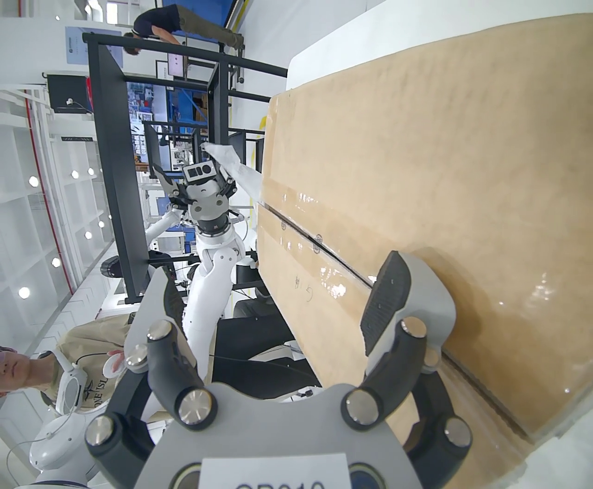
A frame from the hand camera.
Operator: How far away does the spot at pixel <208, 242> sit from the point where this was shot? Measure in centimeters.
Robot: The camera is separated from the spot at pixel <208, 242> by 45.6 cm.
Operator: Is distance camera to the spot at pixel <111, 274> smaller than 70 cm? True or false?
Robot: False.
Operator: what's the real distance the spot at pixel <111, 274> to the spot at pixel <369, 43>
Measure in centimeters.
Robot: From the spot at pixel <111, 274> to the spot at pixel <369, 43> it is 183.8 cm.
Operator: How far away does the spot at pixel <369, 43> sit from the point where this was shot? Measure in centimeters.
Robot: The spot at pixel <369, 43> has a depth from the camera of 31.0 cm.
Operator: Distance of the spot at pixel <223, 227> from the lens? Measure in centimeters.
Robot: The spot at pixel <223, 227> lies at roughly 44.5 cm from the camera.
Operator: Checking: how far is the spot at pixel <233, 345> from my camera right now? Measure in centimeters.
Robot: The depth at the spot at pixel <233, 345> is 83.4 cm.
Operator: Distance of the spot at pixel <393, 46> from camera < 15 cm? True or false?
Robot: False.
